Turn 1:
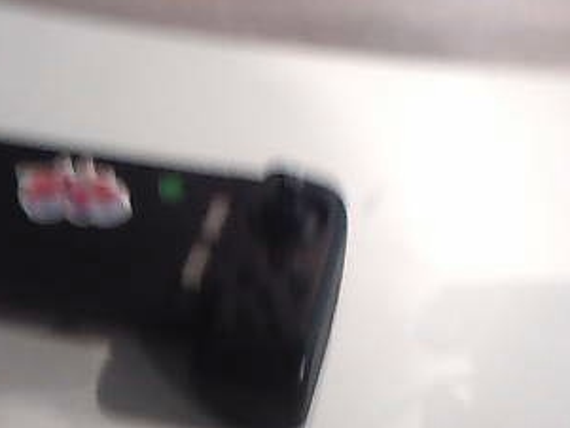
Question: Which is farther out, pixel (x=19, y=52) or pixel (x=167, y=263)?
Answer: Pixel (x=19, y=52)

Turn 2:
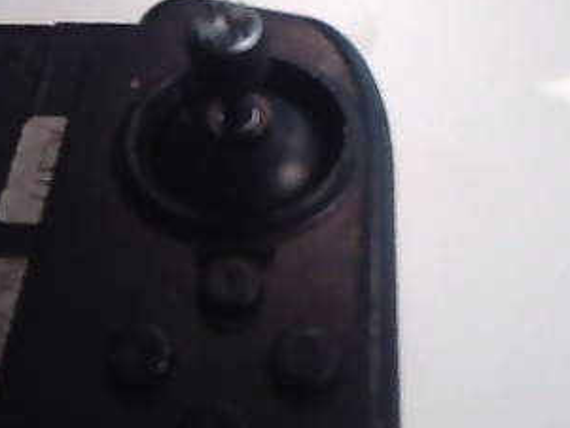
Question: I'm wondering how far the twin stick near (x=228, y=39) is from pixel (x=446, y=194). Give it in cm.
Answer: About 7.0 centimetres

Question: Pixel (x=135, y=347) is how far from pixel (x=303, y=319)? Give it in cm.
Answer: About 1.9 centimetres

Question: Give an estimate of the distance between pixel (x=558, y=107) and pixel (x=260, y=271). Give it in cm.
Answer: About 8.7 centimetres

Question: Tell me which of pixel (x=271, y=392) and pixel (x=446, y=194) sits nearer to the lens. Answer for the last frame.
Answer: Pixel (x=271, y=392)

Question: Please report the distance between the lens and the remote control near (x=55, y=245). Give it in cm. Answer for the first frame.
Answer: About 32.6 centimetres

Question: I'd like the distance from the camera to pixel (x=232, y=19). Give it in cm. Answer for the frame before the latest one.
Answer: About 181.7 centimetres

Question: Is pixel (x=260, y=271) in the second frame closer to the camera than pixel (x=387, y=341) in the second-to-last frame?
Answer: Yes

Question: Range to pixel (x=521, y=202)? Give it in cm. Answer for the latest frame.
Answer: About 15.2 centimetres

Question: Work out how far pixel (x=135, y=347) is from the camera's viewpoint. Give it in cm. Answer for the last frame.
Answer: About 9.4 centimetres

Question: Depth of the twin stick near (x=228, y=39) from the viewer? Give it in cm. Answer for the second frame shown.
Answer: About 9.4 centimetres

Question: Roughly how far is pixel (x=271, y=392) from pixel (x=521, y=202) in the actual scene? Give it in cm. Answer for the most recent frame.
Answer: About 7.7 centimetres

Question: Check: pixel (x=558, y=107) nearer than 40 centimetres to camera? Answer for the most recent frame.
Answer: Yes

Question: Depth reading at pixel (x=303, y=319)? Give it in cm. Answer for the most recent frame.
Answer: About 9.6 centimetres

